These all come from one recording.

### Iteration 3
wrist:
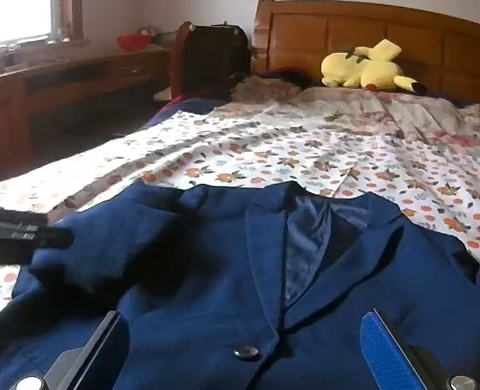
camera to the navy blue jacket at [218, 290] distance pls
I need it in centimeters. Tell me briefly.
Close to 35 centimetres.
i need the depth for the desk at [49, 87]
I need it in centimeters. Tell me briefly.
Looks like 123 centimetres.

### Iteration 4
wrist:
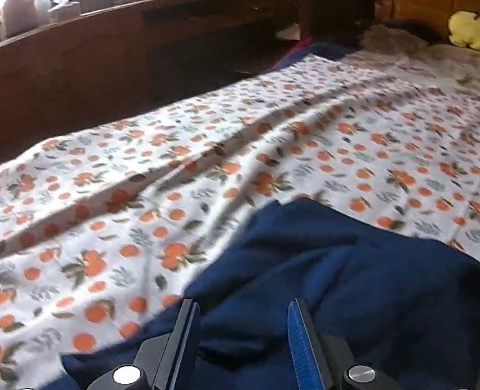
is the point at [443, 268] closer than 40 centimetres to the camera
Yes
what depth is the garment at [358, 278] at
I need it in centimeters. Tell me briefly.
28 centimetres.
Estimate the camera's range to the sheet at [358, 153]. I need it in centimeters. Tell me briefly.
I'd say 55 centimetres.
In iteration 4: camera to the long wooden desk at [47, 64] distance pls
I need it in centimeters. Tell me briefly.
It's roughly 93 centimetres from the lens.
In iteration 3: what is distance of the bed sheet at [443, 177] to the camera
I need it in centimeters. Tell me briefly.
Depth: 68 centimetres.
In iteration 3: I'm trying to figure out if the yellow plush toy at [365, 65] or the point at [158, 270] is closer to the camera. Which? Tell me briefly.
Going with the point at [158, 270].
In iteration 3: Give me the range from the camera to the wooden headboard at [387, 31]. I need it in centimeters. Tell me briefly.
Its depth is about 156 centimetres.
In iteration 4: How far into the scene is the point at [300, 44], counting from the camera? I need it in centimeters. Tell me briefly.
I'd say 121 centimetres.
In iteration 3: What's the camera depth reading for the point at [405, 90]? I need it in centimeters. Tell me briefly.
The camera is 142 centimetres from the point at [405, 90].
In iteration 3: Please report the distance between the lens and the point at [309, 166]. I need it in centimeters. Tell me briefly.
About 72 centimetres from the camera.
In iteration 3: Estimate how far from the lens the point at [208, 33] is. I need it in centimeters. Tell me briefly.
That's 135 centimetres.
